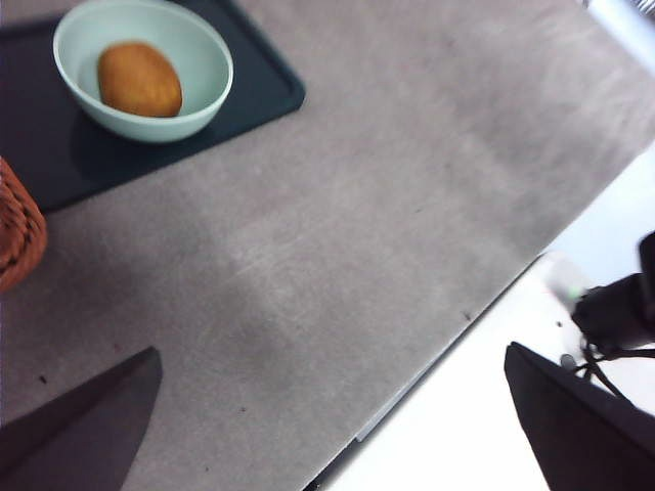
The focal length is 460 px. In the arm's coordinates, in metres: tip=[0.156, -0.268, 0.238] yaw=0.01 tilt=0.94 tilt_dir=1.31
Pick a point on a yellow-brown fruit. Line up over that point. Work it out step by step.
Yellow-brown fruit: at (140, 78)
Going straight down, the gripper lands at: (225, 453)
Gap right in the image ≈ -0.096 m
Gap up in the image ≈ 0.242 m
Image right, in the arm's axes = (cos(yaw), sin(yaw)) = (cos(0.01), sin(0.01)) = (1.000, 0.010)
Image up, in the arm's axes = (-sin(yaw), cos(yaw)) = (-0.010, 1.000)
Move = gap right × image right + gap up × image up = -0.096 × (1.000, 0.010) + 0.242 × (-0.010, 1.000) = (-0.098, 0.241) m
New position = tip + move = (0.156, -0.268) + (-0.098, 0.241) = (0.058, -0.027) m
Length of the move = √((-0.098)² + 0.241²) = 0.260 m
Lined up before the move (within 0.02 m)? 0.260 ≥ 0.02, so no
